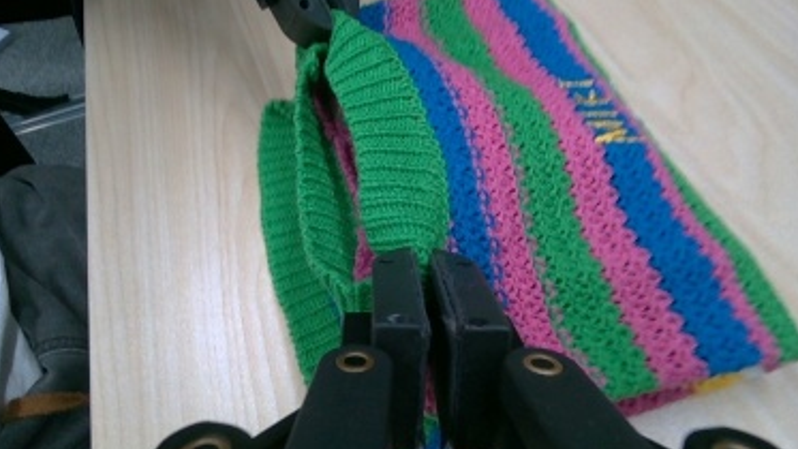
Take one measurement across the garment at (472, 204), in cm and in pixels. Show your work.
Physical size ≈ 13.0 cm
Opposite edges: (264, 204), (704, 204)
Size in the image = 704 − 264 = 440 px
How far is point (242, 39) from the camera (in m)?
0.232
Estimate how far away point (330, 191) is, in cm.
12.7
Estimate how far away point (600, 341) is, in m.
0.098
